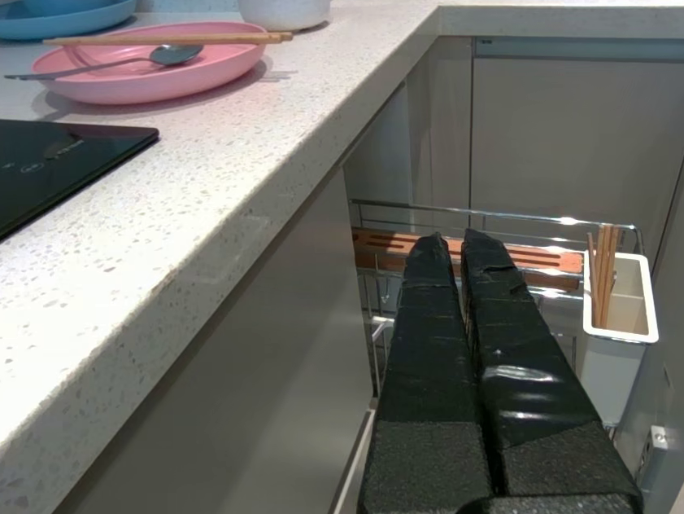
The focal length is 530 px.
Measured from the camera, the closer of point (178, 135) and point (568, 262) is point (178, 135).
Measured from the camera, the closer of point (76, 384) and point (562, 229) is point (76, 384).
Measured from the camera, the closer of point (83, 391) and point (317, 72) is point (83, 391).
The camera sees point (10, 382) at a depth of 19.8 cm.
From point (178, 135) to point (76, 384) it is 21.6 cm.
Point (83, 391) and point (568, 262) are 58.2 cm apart.
